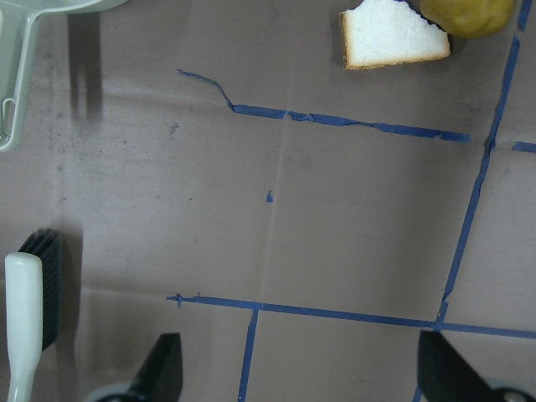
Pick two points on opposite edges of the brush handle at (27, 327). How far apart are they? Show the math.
True span ≈ 3.8 cm
Edge pixels: (7, 327), (42, 327)
Span in the image = 42 - 7 = 35 px
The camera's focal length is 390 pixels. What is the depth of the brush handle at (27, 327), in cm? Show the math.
Depth = focal length × true span / span in the image = 390 × 3.8 / 35 = 42.3 cm
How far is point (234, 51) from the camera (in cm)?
41.4
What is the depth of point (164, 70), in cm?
41.8
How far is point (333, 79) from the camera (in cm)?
42.3
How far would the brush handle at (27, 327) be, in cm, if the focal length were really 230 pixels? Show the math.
Depth = focal length × true span / span in the image = 230 × 3.8 / 35 = 25.0 cm
